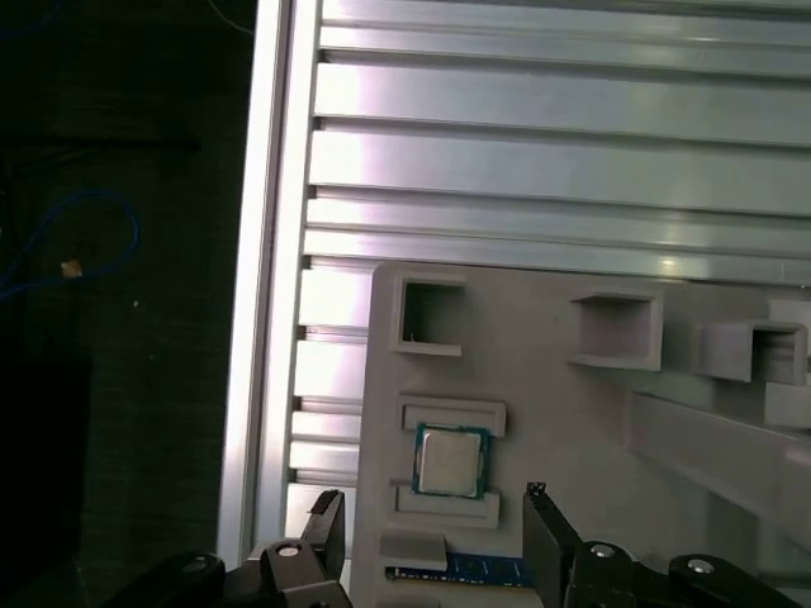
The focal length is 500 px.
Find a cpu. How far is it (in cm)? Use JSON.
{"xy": [450, 459], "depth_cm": 25.7}
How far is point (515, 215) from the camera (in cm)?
28.4
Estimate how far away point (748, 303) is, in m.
0.274
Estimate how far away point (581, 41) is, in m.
0.286
